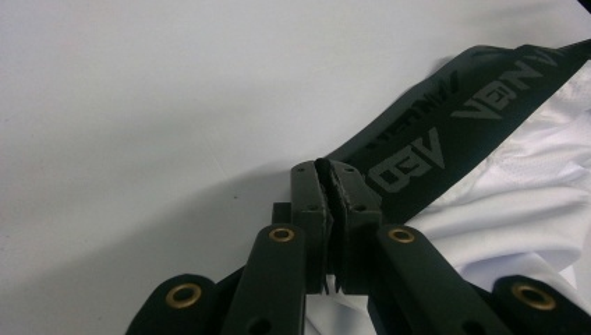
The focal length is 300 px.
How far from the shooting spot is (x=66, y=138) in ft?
0.362

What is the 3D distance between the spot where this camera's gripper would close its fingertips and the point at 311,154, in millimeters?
36

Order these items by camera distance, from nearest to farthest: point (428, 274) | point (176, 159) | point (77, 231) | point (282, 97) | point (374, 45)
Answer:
point (428, 274)
point (77, 231)
point (176, 159)
point (282, 97)
point (374, 45)

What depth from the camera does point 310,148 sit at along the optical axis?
5.82 inches

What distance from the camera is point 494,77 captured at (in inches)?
7.03

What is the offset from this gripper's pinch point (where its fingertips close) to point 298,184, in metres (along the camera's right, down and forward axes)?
(-0.009, -0.002, -0.023)

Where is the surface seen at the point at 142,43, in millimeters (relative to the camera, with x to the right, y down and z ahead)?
(-71, -57, 139)

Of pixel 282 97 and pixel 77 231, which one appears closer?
pixel 77 231

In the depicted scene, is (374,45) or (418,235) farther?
(374,45)

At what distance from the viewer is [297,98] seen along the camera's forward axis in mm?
159

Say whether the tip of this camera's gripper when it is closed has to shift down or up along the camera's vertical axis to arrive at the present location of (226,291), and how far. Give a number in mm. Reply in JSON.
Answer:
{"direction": "down", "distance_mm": 18}

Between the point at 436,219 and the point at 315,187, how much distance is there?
82 millimetres

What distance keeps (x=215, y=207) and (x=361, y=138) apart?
0.084 meters

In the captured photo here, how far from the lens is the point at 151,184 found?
0.114 metres

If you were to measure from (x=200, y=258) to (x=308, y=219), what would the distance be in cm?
5.4

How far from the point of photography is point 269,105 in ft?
0.492

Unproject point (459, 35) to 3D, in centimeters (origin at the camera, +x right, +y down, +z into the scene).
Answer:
(13.8, -11.1, 25.3)

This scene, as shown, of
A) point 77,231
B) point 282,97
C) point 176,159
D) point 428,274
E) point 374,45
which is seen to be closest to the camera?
point 428,274

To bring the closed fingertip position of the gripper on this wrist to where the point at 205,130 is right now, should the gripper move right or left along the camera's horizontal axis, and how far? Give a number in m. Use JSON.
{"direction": "left", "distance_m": 0.049}

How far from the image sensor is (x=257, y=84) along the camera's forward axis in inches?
6.02

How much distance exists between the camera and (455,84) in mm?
183

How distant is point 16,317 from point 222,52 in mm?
129

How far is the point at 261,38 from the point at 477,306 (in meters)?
0.159

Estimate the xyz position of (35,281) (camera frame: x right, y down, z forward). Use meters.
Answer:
(-0.079, 0.034, 0.091)

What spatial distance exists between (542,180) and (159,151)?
221 mm

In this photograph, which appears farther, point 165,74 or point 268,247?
point 165,74

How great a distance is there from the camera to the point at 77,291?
93 millimetres
